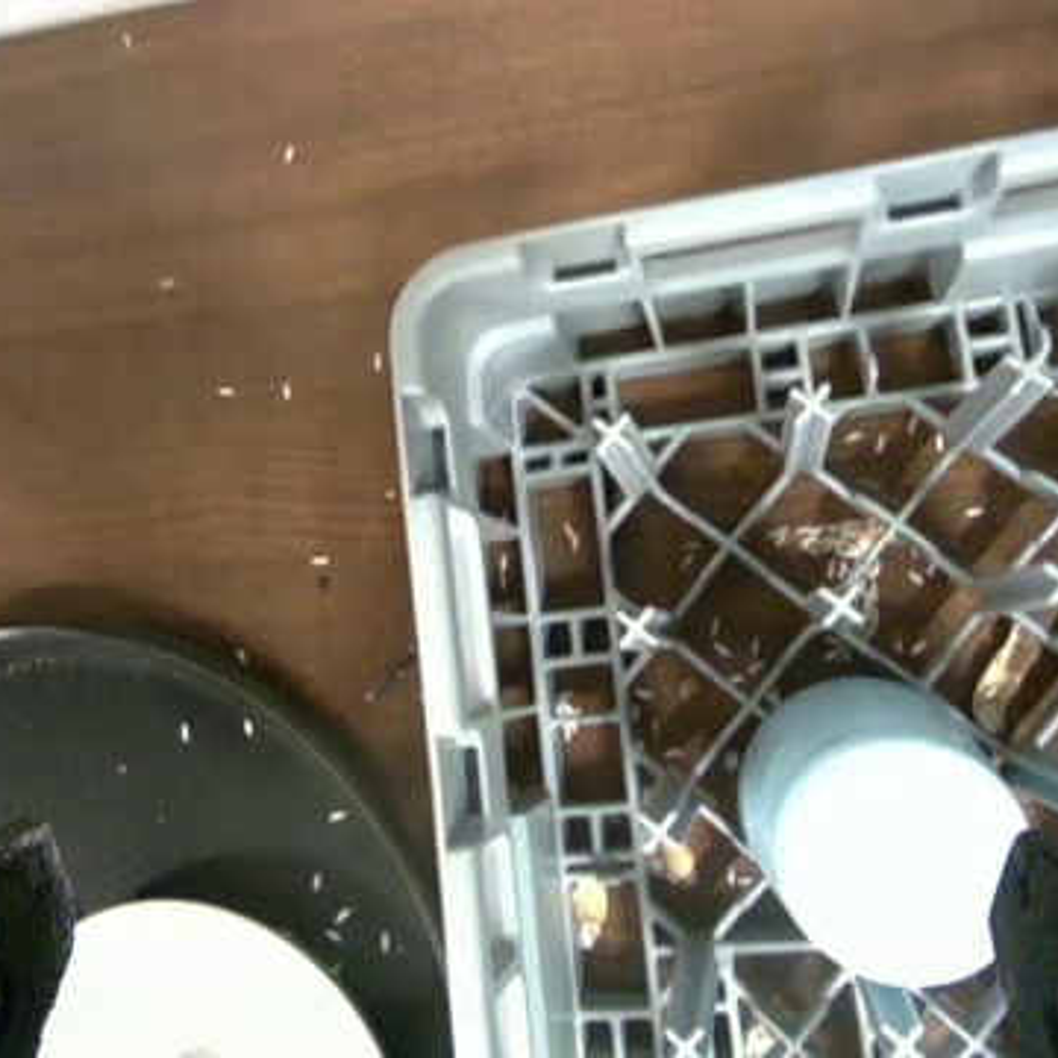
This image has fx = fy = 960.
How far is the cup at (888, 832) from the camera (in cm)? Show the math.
Physical span ≈ 5.7 cm
Opposite edges: (782, 902), (991, 765)
Span in the image = √((991 − 782)² + (902 − 765)²) = 250 px
Depth = focal length × physical span ÷ span in the image = 960 × 5.7 ÷ 250 = 21.9 cm
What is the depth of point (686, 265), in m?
0.28
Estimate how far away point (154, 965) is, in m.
0.36
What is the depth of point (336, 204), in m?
0.40
